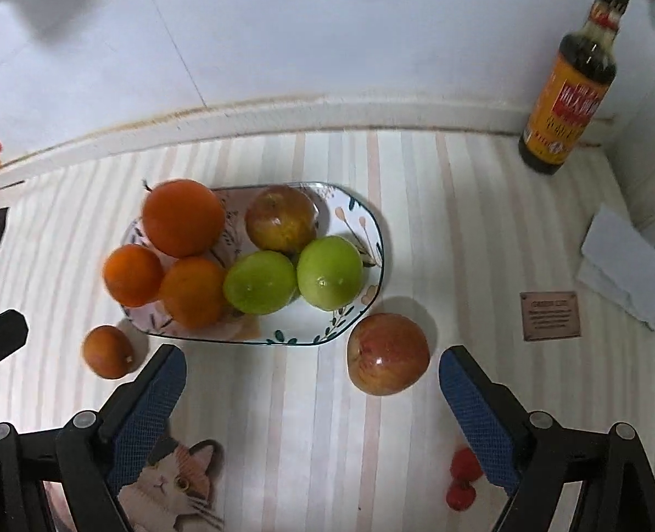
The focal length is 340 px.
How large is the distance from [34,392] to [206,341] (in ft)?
0.941

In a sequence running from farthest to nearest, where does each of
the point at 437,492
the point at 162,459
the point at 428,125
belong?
the point at 428,125
the point at 162,459
the point at 437,492

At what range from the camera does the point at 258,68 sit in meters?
0.307

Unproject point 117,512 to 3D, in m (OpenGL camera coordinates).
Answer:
(-0.038, -0.047, -0.041)

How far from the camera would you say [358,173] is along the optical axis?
13.96 inches

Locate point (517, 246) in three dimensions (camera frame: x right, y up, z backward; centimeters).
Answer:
(19.6, 1.9, -31.0)

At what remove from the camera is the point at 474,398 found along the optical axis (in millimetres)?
85

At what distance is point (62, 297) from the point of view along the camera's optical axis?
33.4cm

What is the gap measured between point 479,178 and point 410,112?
107mm

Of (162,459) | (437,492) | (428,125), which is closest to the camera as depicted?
(437,492)

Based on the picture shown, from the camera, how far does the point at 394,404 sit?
10.64 inches

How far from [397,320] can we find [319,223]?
127mm

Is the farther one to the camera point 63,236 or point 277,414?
point 63,236

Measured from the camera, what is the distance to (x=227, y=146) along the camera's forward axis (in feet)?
1.268

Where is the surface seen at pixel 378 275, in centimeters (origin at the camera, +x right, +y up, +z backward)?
(4.3, -0.8, -28.4)

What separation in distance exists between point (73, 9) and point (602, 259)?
1.991 ft

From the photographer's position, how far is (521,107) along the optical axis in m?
0.325

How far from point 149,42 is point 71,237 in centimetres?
27.7

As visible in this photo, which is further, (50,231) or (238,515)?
(50,231)

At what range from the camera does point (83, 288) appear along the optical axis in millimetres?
336

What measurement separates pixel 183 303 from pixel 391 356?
0.562 feet

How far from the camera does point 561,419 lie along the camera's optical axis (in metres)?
0.244

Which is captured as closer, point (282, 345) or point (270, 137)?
point (282, 345)
